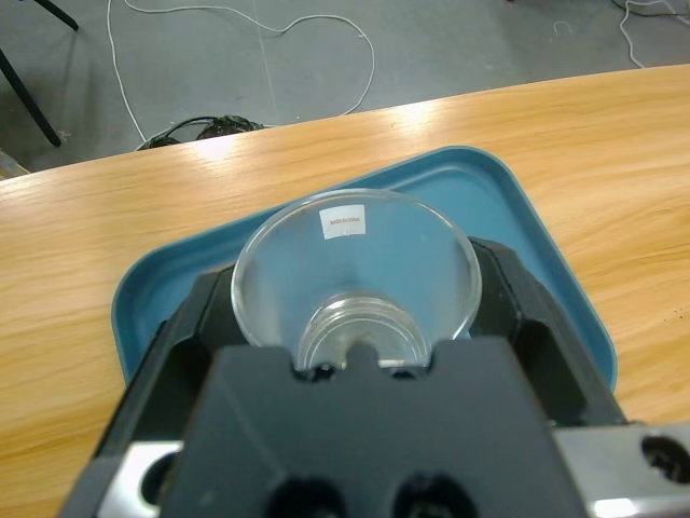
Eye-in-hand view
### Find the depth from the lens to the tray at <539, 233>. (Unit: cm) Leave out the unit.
18.8

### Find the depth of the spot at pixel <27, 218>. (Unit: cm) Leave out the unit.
19.0

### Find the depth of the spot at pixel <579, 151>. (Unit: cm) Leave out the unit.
21.4

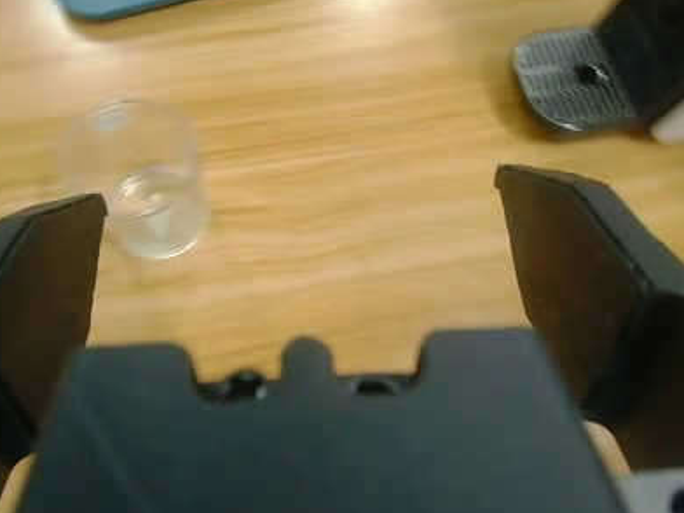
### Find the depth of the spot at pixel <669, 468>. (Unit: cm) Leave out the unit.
8.1

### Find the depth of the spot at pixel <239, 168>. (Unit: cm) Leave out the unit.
36.2

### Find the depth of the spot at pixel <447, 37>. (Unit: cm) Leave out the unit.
42.1

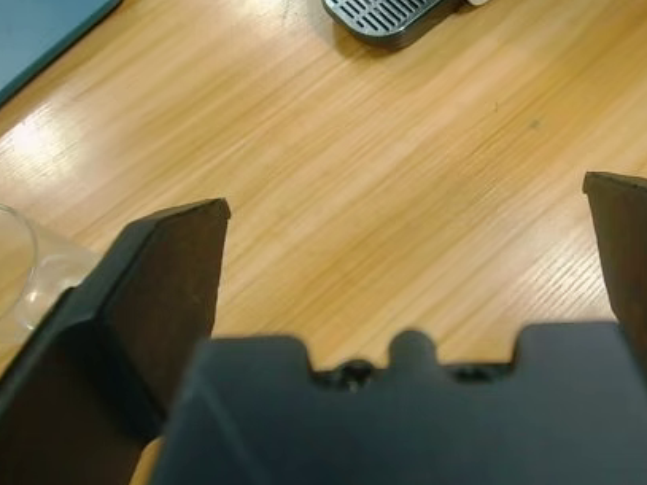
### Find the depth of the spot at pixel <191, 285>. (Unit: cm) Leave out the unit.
10.9

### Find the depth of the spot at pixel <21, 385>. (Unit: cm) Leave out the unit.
7.1

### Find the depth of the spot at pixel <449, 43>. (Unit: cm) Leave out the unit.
36.4

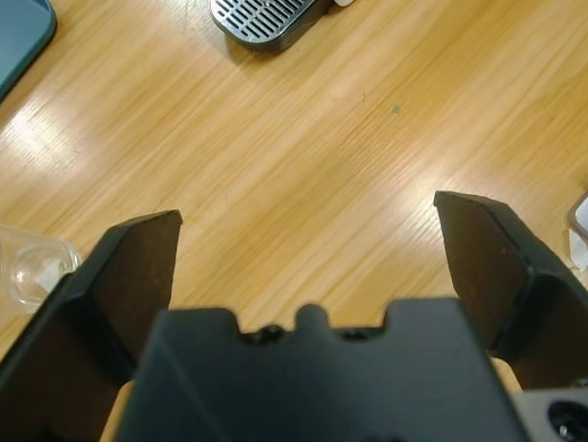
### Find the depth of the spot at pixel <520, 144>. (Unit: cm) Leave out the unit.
28.7

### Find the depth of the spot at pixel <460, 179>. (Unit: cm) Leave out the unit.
28.7

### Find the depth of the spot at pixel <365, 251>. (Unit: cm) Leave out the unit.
28.4

